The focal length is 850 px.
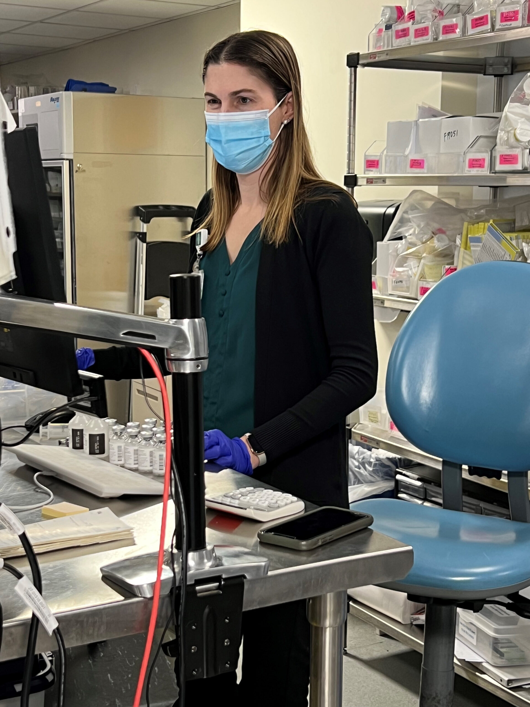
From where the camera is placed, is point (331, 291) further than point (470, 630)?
No

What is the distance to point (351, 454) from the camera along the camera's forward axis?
2.88 meters

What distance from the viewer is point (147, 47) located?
221 inches

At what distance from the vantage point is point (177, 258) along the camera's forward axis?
4488mm

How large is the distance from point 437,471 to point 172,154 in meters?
2.63

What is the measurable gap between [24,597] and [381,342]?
250 centimetres

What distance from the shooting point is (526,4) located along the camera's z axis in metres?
2.07

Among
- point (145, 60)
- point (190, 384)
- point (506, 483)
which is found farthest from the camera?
point (145, 60)

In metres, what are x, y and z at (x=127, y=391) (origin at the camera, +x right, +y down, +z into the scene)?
(-0.77, 0.21, 4.73)

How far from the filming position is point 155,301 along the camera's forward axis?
4516mm

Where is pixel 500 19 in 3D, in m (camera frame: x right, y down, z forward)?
(0.58, -0.83, 2.10)

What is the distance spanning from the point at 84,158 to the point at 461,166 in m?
2.53

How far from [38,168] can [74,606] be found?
22.3 inches

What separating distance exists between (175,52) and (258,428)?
174 inches

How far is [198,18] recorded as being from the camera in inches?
199

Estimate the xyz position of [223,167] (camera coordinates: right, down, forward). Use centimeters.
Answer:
(-9, -39, 177)

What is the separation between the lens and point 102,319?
2.68 feet

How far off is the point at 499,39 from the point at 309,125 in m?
1.54

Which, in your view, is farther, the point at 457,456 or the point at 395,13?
the point at 395,13

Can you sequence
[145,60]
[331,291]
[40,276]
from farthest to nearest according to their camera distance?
1. [145,60]
2. [331,291]
3. [40,276]

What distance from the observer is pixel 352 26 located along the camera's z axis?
132 inches

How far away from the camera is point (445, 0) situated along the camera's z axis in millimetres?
2279

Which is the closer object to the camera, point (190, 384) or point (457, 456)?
point (190, 384)
